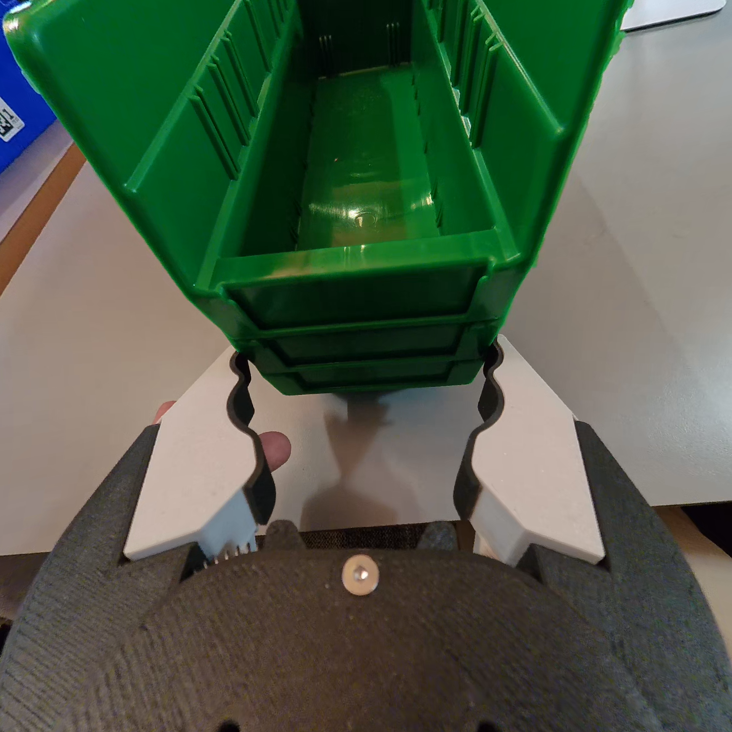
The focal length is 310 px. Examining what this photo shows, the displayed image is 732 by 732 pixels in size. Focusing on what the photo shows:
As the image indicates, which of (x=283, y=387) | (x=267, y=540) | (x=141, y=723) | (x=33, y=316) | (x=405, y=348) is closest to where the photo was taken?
(x=141, y=723)

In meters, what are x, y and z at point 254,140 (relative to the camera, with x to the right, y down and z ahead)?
(-0.047, -0.095, 0.129)

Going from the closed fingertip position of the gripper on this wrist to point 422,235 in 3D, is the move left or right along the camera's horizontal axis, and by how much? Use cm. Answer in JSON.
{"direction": "right", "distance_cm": 3.2}

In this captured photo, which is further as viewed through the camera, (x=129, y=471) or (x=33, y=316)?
(x=33, y=316)

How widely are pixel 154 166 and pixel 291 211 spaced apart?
0.104m

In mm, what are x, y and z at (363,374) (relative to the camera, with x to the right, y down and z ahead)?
(-1, 4, 135)

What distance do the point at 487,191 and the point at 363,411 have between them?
0.122 m

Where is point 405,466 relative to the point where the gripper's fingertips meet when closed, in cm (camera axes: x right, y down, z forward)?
(2.1, 6.7, 0.9)

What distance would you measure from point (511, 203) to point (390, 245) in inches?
1.45

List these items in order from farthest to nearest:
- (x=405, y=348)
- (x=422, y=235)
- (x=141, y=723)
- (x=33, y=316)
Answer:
1. (x=33, y=316)
2. (x=422, y=235)
3. (x=405, y=348)
4. (x=141, y=723)

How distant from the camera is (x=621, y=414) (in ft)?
0.526

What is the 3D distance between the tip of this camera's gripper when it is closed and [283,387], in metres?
0.047

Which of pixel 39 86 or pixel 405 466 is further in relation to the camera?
pixel 405 466

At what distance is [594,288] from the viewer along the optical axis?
0.197m

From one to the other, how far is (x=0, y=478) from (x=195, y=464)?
220 millimetres

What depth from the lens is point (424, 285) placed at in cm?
8.8

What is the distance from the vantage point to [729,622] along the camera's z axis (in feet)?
0.603

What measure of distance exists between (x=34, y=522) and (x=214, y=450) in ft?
0.620

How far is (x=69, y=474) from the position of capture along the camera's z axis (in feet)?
0.602

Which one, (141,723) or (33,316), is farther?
(33,316)

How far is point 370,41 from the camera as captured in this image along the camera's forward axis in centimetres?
24.8

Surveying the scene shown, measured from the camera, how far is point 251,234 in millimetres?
123

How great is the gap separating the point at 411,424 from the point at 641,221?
221 millimetres

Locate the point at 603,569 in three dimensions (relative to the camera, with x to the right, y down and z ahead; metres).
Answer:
(0.043, 0.037, 0.055)

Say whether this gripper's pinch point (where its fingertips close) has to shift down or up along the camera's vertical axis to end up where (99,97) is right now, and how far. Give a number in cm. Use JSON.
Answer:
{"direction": "up", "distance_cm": 4.2}

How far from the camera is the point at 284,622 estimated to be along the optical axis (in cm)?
4.5

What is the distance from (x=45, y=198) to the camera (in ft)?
1.097
